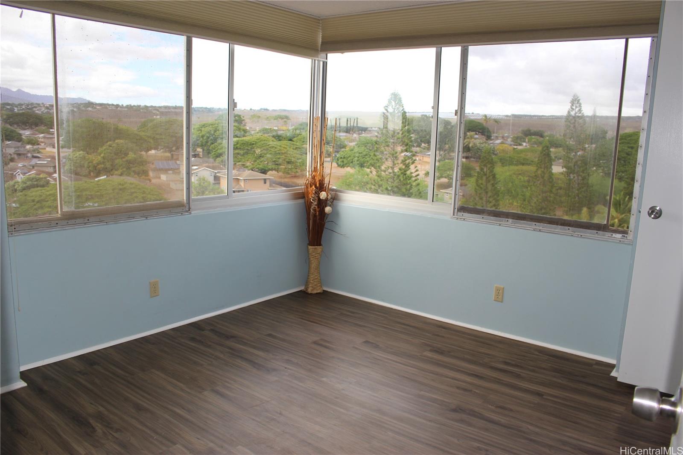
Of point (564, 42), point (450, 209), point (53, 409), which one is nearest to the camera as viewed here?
point (53, 409)

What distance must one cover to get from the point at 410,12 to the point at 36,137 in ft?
8.79

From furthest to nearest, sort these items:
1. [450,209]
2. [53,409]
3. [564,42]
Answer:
[450,209]
[564,42]
[53,409]

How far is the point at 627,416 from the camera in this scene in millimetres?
2848

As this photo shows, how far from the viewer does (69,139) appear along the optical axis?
3.20 meters

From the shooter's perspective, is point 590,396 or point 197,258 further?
point 197,258

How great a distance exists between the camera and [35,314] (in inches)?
122

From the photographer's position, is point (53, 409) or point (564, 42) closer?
point (53, 409)

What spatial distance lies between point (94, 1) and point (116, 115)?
0.66 meters

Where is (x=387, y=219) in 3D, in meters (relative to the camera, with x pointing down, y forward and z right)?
(-0.07, 4.44, 0.38)

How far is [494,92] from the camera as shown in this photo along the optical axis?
381 centimetres

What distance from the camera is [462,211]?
4.08 meters

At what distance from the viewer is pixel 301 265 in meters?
4.84

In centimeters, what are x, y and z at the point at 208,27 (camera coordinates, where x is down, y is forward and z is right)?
(-138, 374, -92)

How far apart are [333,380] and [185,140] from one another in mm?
1962

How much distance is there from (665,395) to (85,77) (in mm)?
3810

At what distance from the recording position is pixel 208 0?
3.69m

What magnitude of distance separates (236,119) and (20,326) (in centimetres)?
208

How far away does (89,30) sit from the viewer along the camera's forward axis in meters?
3.18

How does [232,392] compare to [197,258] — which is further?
[197,258]

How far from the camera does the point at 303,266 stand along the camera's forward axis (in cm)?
486

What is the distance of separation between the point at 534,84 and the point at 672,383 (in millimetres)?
1997

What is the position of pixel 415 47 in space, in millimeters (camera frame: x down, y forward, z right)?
(-1353, 4078, 554)
